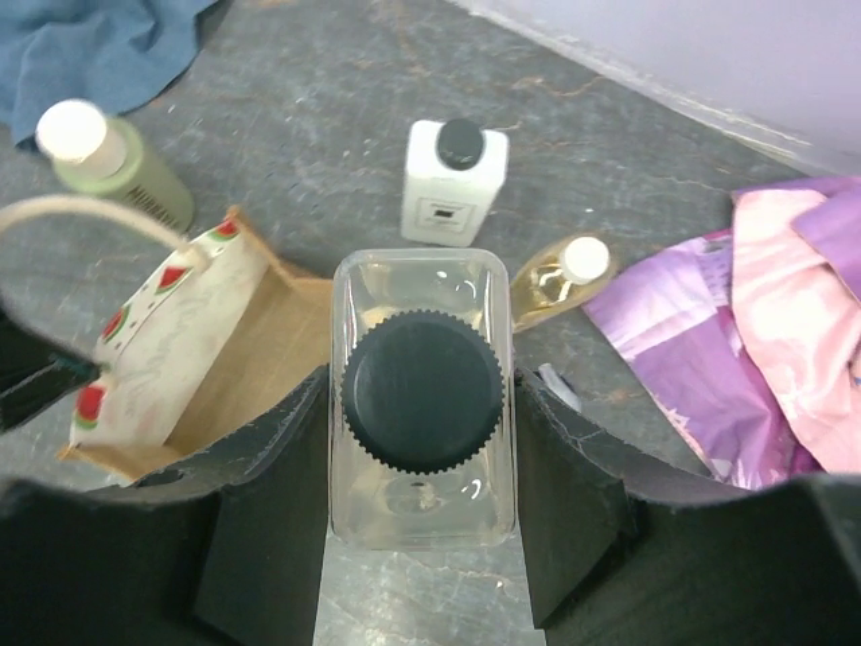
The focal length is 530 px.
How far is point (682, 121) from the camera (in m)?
0.599
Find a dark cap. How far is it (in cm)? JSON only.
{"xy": [423, 376], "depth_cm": 12.0}
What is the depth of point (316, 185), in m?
0.551
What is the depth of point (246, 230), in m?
0.399
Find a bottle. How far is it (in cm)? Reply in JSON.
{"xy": [100, 155], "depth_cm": 38.7}
